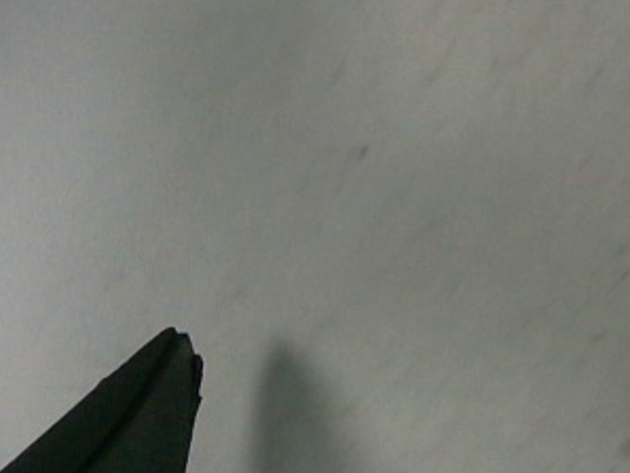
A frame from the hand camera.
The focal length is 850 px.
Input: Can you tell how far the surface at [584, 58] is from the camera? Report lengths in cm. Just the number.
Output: 12.2
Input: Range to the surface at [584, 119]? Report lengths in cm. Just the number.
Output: 12.1
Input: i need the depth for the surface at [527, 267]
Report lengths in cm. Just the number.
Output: 11.9
